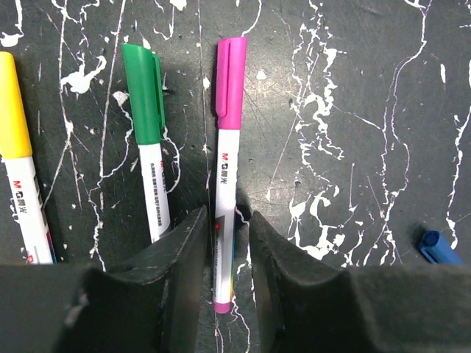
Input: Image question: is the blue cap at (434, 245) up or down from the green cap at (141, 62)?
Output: Down
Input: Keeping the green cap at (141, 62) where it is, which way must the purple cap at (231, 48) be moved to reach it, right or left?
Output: Left
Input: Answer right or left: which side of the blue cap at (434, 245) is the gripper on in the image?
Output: Left
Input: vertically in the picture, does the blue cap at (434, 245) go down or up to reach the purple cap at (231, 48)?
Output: Up
